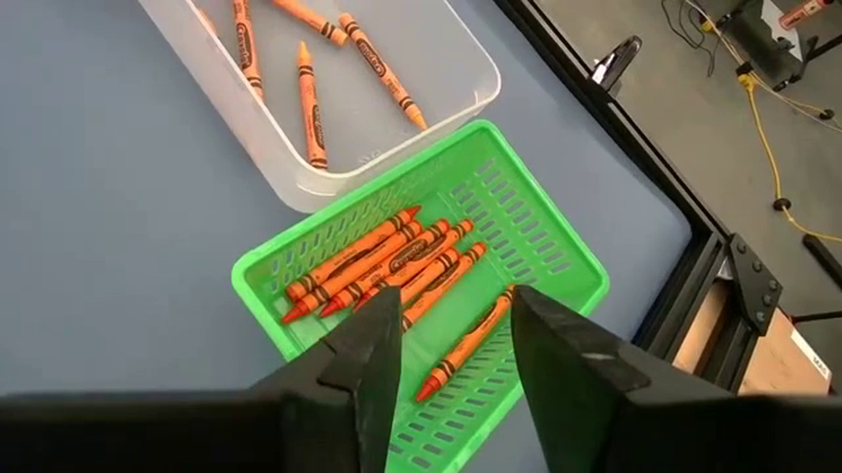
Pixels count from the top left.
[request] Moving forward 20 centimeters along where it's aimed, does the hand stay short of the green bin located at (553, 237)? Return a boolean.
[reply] false
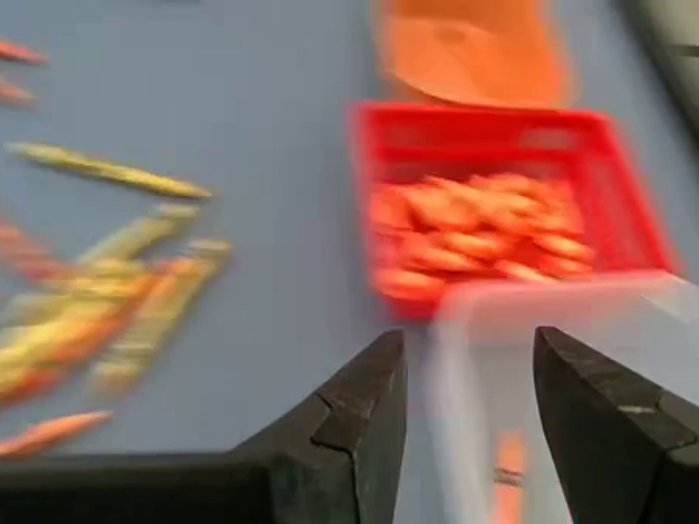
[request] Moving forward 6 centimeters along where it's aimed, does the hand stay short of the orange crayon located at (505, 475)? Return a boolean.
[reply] true
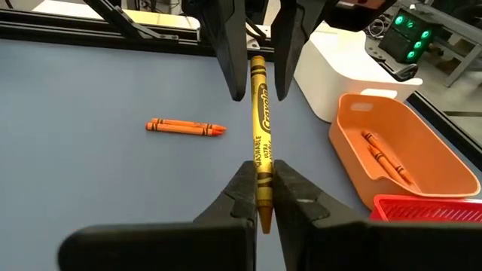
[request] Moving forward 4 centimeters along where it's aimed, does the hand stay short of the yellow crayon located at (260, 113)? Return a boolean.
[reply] false
